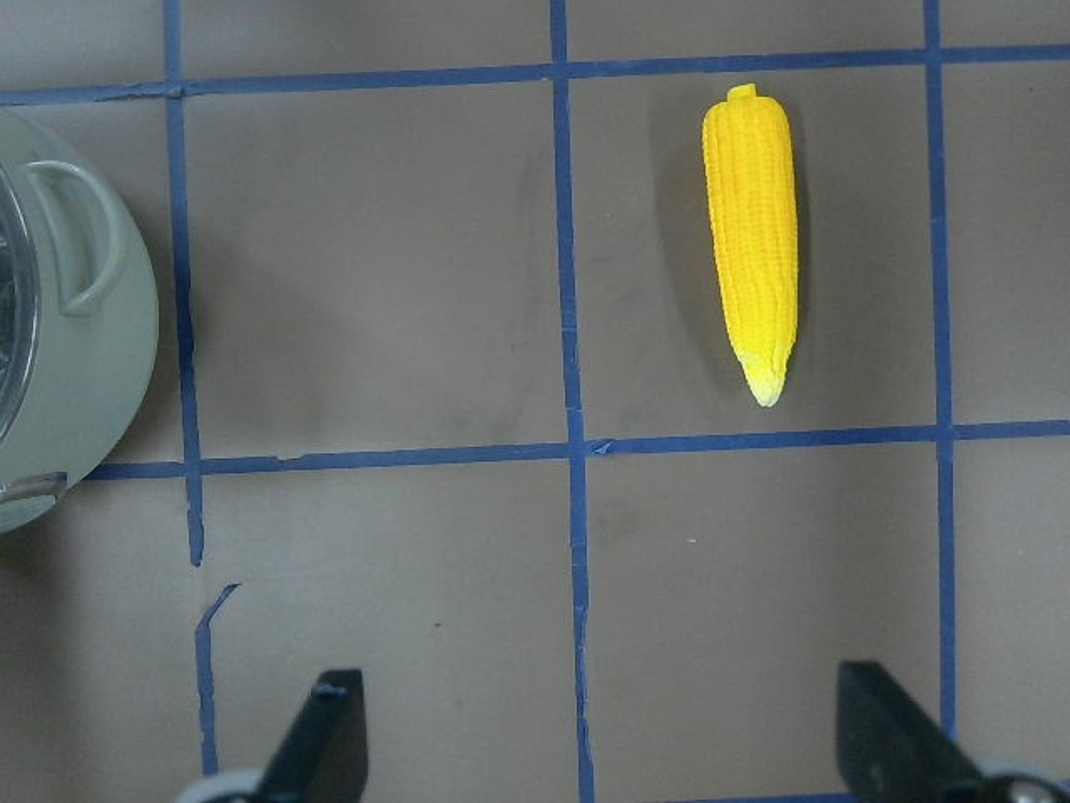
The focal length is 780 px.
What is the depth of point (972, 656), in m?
0.503
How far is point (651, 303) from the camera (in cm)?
49.1
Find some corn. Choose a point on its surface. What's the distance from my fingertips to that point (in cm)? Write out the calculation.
Where the fingertips would meet: pixel (596, 683), depth: about 16.0 cm
Corn: pixel (754, 251), depth: about 44.7 cm
Forward = object depth - fingertip depth = 44.7 - 16.0 = 28.7 cm
Right of the fingertips: about 11.3 cm
Down from the fingertips: about -14.5 cm
Distance = sqrt(forward^2 + right^2 + down^2) = sqrt(28.7^2 + 11.3^2 + (-14.5)^2) = 34.1 cm
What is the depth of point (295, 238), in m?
0.486
